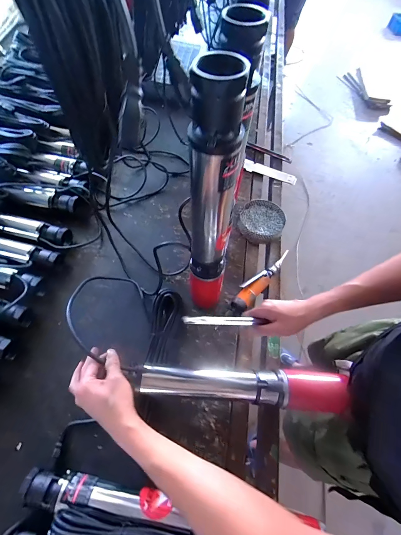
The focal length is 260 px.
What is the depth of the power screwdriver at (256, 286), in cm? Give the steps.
Edges: (287, 250), (235, 314)
Actual size across the line of sight ≈ 22.3 cm
Size in pixels = sqrt((287 - 235)^2 + (314 - 250)^2) = 82 px
Depth = focal length * actual size / size in pixels = 260 * 22.3 / 82 = 70.7 cm
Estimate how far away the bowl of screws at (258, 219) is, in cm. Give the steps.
Edges: (236, 222), (285, 222)
Actual size across the line of sight ≈ 15.3 cm
Size in pixels = 285 - 236 = 49 px
Depth = focal length * actual size / size in pixels = 260 * 15.3 / 49 = 81.2 cm
